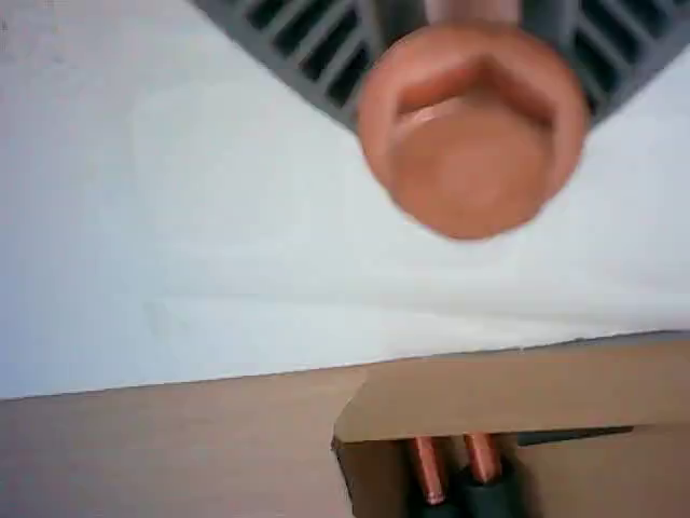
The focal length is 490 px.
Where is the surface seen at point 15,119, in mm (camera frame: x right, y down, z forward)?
(-155, -66, 230)

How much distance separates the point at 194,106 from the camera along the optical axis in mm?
212

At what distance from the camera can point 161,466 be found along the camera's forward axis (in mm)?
233

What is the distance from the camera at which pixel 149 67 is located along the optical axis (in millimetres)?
212

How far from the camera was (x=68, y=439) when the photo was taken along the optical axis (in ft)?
0.77

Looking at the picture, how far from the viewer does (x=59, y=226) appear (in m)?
0.23

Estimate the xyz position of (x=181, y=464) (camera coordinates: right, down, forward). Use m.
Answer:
(-0.078, 0.098, 0.233)

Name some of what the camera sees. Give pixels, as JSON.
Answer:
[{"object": "copper bolt", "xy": [471, 128]}]

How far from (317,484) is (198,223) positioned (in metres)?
0.14

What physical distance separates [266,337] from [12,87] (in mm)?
166

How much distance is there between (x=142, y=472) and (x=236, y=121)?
0.17 metres

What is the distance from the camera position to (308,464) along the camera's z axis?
232 millimetres

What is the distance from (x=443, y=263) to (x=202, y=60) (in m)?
0.13

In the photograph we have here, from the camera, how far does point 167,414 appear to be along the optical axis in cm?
23.4

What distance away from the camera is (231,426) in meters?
0.23
